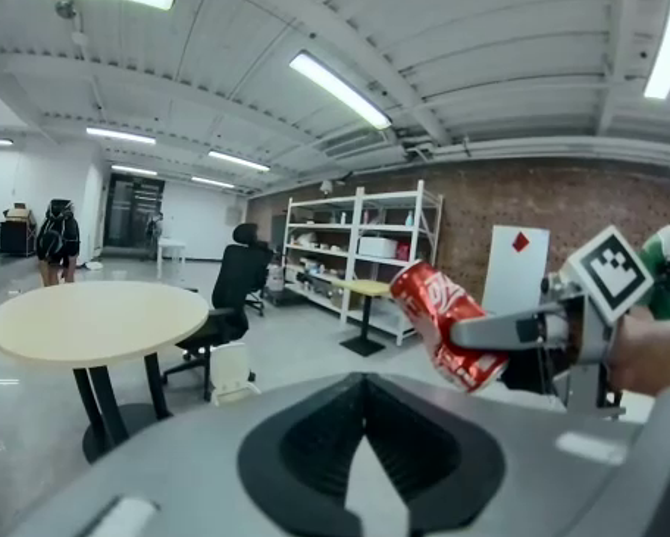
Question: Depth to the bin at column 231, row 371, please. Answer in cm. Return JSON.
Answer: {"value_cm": 87}

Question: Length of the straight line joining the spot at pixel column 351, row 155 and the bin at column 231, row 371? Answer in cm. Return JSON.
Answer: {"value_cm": 311}

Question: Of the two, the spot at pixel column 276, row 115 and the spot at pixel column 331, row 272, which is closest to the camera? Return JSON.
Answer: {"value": "spot at pixel column 276, row 115"}

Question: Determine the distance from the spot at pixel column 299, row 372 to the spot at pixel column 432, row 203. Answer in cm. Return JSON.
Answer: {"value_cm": 233}

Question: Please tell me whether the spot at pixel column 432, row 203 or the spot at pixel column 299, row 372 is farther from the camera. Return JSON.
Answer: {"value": "spot at pixel column 432, row 203"}

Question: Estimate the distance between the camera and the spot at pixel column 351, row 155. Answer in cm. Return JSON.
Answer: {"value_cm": 305}

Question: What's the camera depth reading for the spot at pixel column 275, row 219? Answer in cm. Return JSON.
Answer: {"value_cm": 493}

